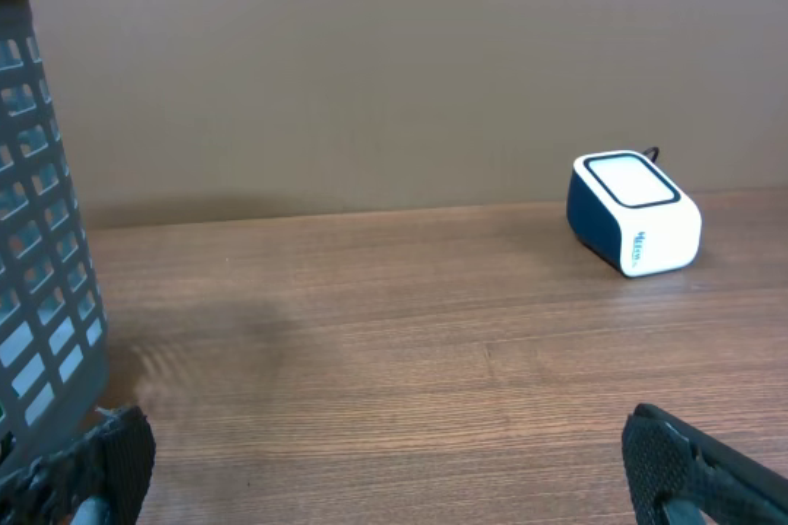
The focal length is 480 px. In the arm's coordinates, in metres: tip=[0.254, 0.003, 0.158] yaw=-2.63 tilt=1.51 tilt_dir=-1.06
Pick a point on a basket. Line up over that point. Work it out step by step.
Basket: at (15, 321)
Where the gripper would land: below the picture
Error right in the picture ≈ -0.202 m
Error up in the picture ≈ 0.134 m
Picture right, in the arm's axes = (cos(yaw), sin(yaw)) = (cos(-2.63), sin(-2.63)) = (-0.872, -0.490)
Picture up, in the arm's axes = (-sin(yaw), cos(yaw)) = (0.490, -0.872)
Move = error right × picture right + error up × picture up = -0.202 × (-0.872, -0.490) + 0.134 × (0.490, -0.872) = (0.242, -0.018) m
New position = tip + move = (0.254, 0.003) + (0.242, -0.018) = (0.496, -0.015) m
Length of the move = √(0.242² + (-0.018)²) = 0.243 m
Lined up before the move (within 0.02 m)? 0.243 ≥ 0.02, so no
